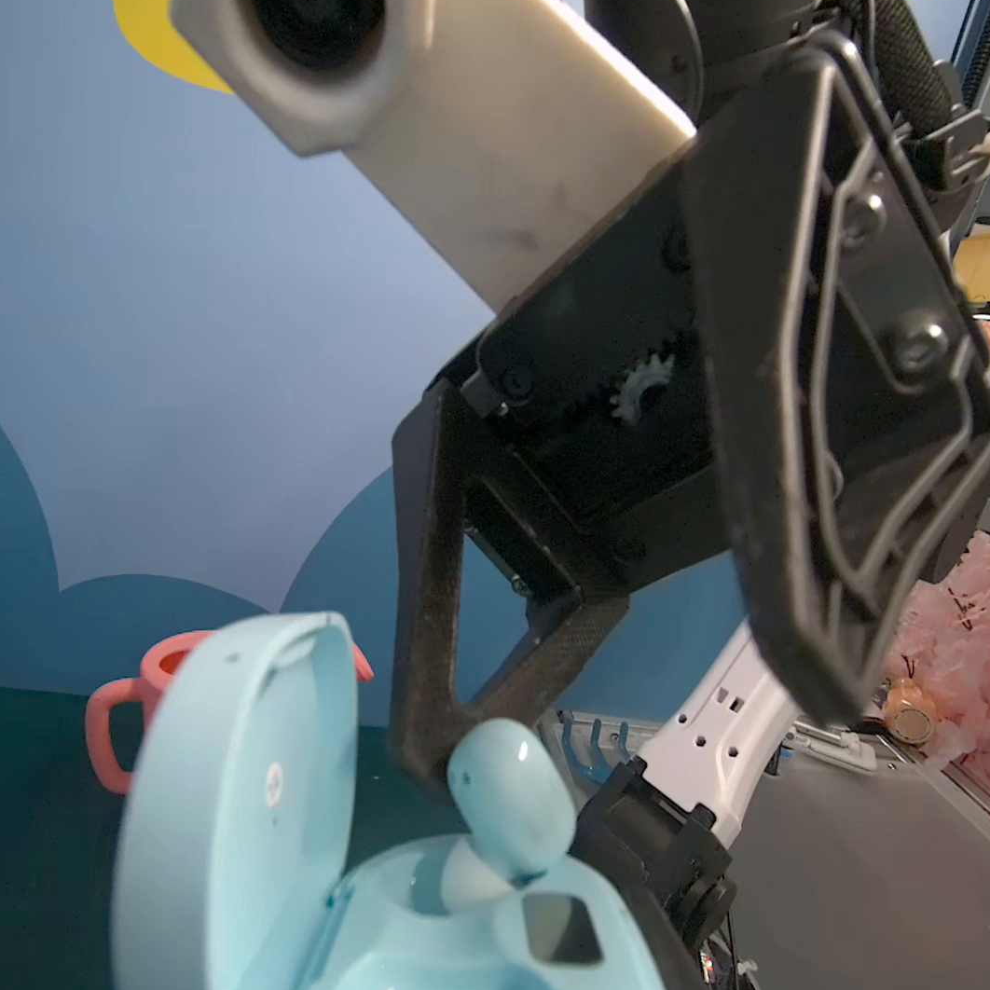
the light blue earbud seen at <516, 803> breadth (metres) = 0.015
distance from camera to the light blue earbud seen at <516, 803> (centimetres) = 8.8
